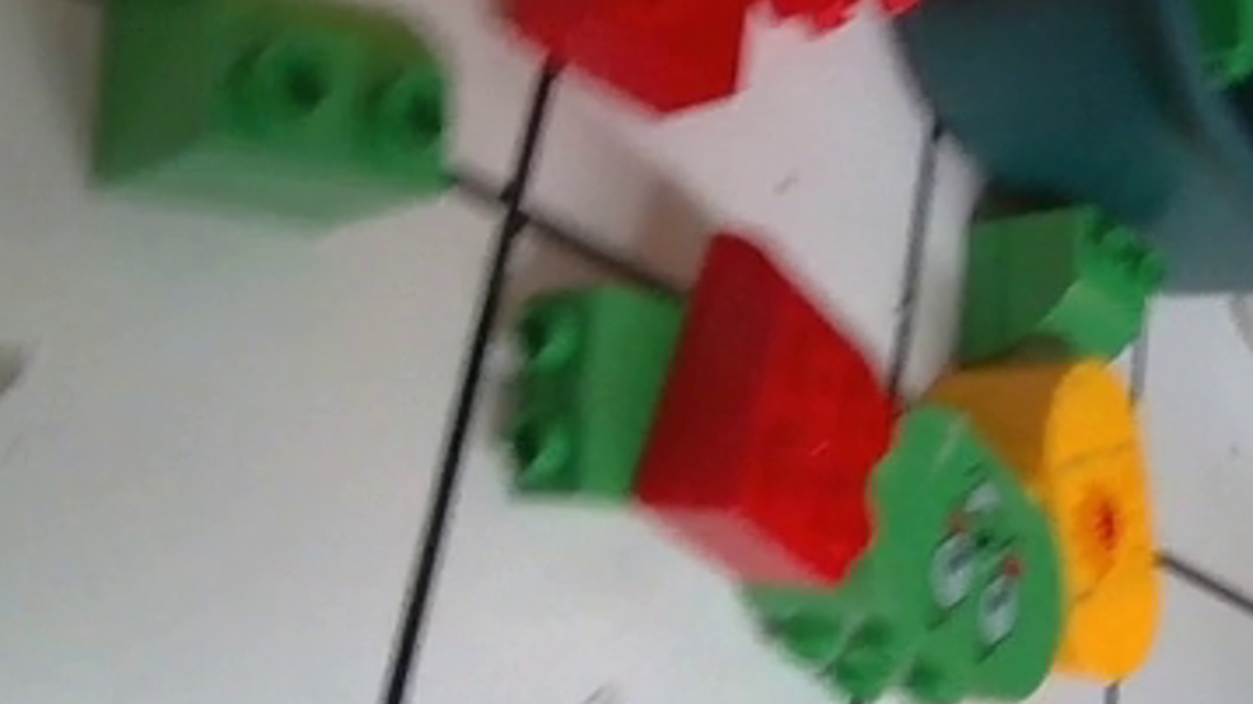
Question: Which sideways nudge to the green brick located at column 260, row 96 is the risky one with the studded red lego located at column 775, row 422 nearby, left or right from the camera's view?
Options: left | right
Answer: right

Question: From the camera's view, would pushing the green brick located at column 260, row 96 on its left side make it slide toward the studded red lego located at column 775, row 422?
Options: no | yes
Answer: yes

